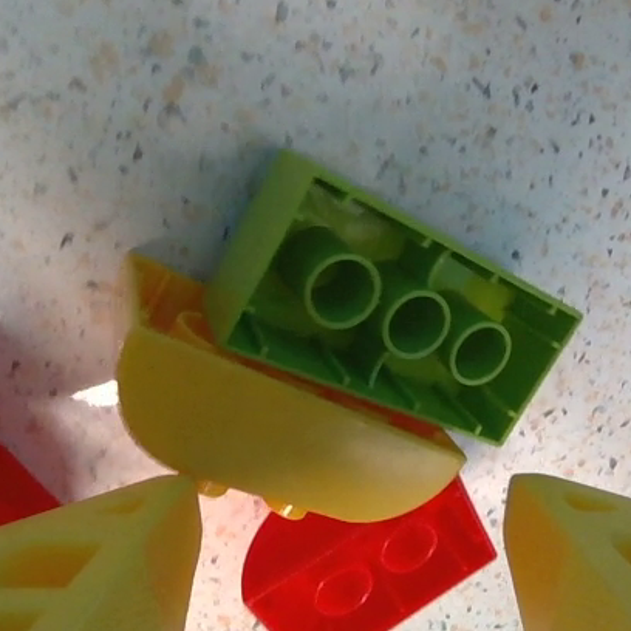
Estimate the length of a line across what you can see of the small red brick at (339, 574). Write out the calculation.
Actual span ≈ 5.4 cm
Edge pixels: (242, 592), (493, 546)
Apparent span = √((493 − 242)² + (592 − 546)²) = 255 px
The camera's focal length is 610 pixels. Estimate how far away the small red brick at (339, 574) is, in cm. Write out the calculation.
Depth = focal length × actual span / apparent span = 610 × 5.4 / 255 = 12.9 cm
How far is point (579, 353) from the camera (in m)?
0.153
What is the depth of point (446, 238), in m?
0.106
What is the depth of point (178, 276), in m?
0.108
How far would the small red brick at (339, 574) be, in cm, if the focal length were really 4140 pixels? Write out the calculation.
Depth = focal length × actual span / apparent span = 4140 × 5.4 / 255 = 87.7 cm
